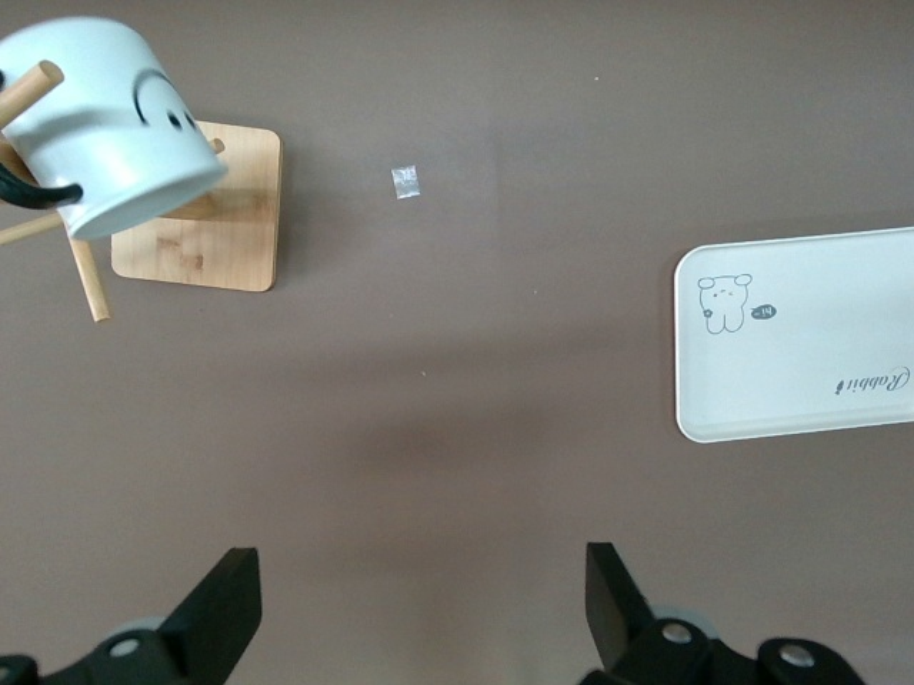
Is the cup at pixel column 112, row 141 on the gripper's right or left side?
left

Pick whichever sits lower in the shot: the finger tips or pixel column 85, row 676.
pixel column 85, row 676

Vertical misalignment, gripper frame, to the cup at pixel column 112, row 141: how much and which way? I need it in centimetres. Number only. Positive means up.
16

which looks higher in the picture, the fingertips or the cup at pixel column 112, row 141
the cup at pixel column 112, row 141

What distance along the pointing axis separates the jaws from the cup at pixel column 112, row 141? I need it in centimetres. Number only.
13

